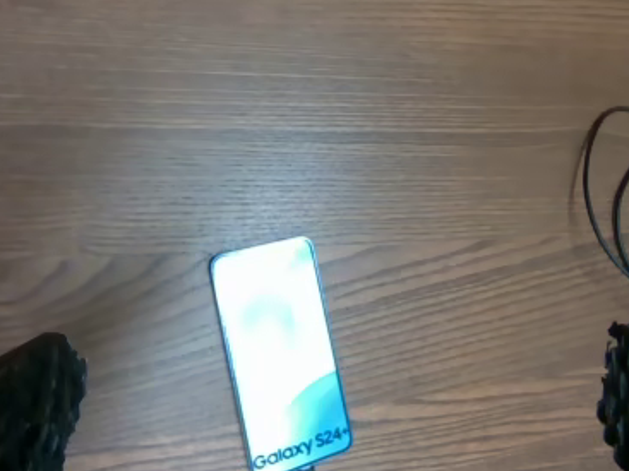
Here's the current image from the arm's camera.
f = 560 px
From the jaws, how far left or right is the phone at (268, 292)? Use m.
left: 0.057
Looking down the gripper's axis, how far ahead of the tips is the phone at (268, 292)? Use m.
0.248
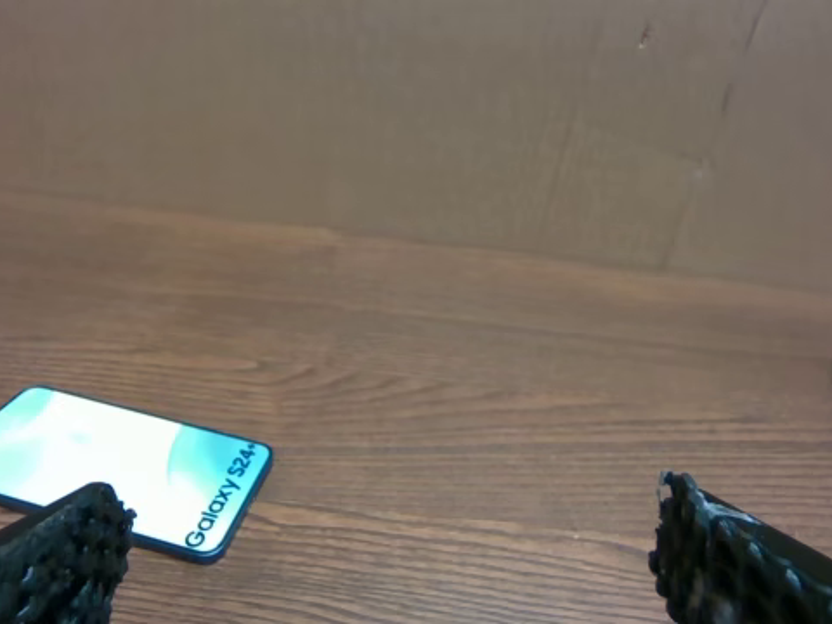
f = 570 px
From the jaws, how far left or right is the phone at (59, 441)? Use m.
left: 0.183
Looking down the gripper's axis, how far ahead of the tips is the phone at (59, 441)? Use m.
0.170
